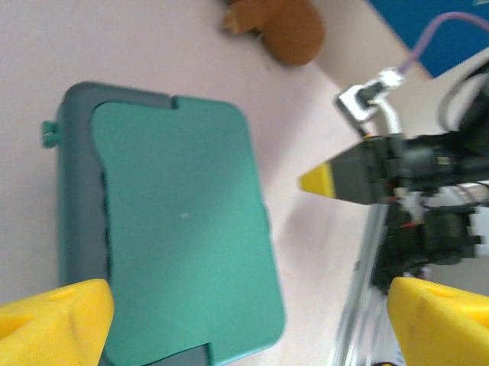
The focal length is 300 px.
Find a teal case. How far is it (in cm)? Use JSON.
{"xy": [189, 262], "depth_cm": 20.8}
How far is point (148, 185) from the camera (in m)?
0.211
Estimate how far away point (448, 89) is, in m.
0.627
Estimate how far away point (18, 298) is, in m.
0.274
